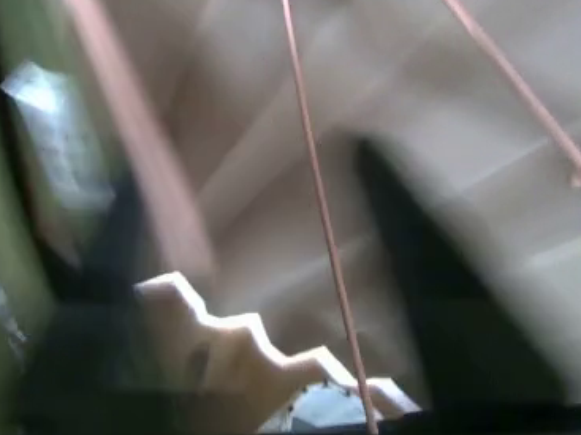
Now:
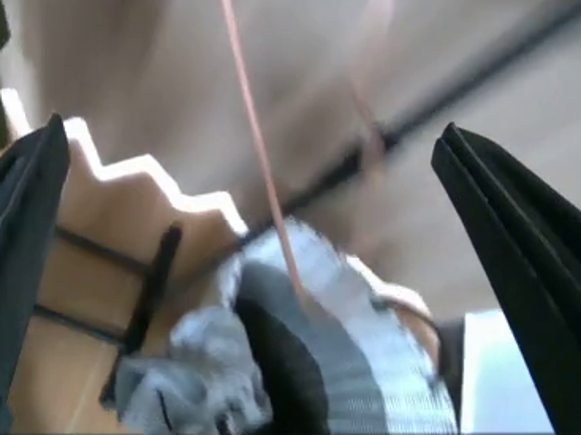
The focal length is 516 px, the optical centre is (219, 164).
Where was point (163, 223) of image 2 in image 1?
[188, 346]
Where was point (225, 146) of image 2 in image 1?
[261, 279]
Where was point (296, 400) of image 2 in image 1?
out of view
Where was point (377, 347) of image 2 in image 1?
out of view
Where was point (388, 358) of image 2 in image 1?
out of view
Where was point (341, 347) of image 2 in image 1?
out of view
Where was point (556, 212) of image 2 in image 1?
on the gripper
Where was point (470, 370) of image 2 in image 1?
out of view
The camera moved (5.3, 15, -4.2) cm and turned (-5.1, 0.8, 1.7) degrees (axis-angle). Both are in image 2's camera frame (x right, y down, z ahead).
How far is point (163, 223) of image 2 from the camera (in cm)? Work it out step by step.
Same point in image 1: (188, 346)
Lens distortion: small
With the camera's turn undone = (188, 346) rotated by (5.1, -0.8, -1.7) degrees = (186, 297)
Shift in y = 297 - 223 = 74 px
Pixels from centre = 297 - 164 = 133 px
Depth = (focal length × move down - pixels from centre × move ahead) / shift = (516 × 15 - 133 × (-4.2)) / 74 = (7740 - (-558.6)) / 74 = 8298.6 / 74 = 112.1 cm
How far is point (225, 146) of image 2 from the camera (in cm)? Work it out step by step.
Same point in image 1: (261, 279)
Lens distortion: small
With the camera's turn undone = (261, 279) rotated by (5.1, -0.8, -1.7) degrees = (256, 230)
Shift in y = 230 - 146 = 84 px
Pixels from centre = 230 - 164 = 66 px
Depth = (focal length × move down - pixels from centre × move ahead) / shift = (516 × 15 - 66 × (-4.2)) / 84 = (7740 - (-277.2)) / 84 = 8017.2 / 84 = 95.4 cm
